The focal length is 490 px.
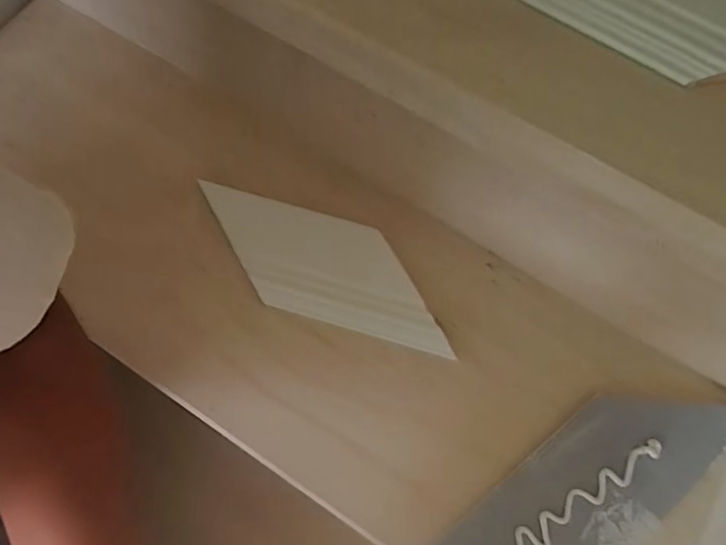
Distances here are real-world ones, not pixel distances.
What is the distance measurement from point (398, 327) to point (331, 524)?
0.257 m

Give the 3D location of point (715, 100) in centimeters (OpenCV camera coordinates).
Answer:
(22.9, -11.2, 35.9)

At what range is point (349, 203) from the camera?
524 millimetres

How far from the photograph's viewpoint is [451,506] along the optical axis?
1.288 ft

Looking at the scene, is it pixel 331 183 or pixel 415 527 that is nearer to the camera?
pixel 415 527

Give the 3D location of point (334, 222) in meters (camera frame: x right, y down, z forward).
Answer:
(-0.029, -0.046, 0.465)

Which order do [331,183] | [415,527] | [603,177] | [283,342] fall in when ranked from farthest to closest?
[331,183] → [283,342] → [415,527] → [603,177]

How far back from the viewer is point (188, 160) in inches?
19.30

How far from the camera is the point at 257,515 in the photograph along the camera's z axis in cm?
51.8

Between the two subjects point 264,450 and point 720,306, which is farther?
point 264,450

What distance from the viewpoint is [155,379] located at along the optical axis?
0.412 m

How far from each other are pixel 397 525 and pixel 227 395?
17.6 centimetres

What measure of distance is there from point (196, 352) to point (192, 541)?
0.241 metres

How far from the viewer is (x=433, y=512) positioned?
391 mm

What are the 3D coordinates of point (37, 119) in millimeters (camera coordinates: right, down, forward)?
(-341, -159, 494)

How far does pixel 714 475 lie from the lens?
426mm

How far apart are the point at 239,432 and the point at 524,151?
0.307 meters

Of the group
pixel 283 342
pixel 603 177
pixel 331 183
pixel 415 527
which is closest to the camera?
pixel 603 177

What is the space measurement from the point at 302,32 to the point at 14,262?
10.23 inches

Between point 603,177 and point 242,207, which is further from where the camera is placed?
point 242,207

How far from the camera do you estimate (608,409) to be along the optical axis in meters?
0.428

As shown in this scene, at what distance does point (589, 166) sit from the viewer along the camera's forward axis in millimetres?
326

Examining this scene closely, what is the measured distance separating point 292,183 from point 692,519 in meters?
0.471
